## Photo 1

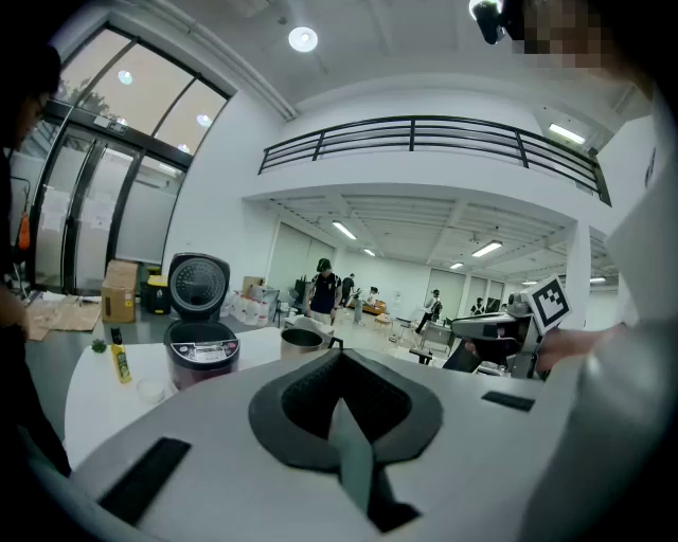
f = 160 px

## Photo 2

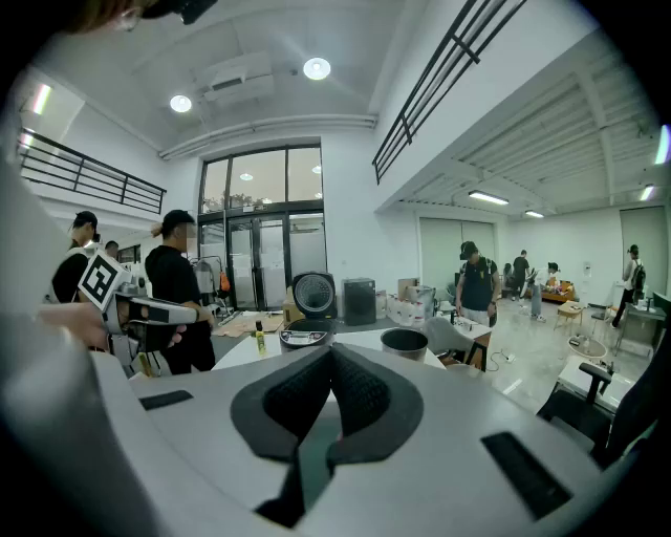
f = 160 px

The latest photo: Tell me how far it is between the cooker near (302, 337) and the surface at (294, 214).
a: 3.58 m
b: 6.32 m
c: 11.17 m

a

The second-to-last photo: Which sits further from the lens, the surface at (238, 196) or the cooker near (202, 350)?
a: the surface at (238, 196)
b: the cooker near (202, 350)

a

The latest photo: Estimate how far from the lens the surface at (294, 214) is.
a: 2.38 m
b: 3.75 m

b

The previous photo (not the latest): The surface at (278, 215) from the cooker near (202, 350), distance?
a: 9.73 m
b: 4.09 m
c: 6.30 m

b

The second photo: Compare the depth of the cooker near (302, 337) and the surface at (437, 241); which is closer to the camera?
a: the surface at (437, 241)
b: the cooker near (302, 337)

b

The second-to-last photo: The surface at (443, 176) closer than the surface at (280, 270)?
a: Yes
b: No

a

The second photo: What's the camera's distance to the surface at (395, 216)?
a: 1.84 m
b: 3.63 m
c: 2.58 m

b

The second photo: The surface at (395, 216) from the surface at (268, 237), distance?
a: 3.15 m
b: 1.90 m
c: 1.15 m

a

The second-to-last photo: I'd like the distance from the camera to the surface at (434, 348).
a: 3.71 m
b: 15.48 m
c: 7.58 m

a

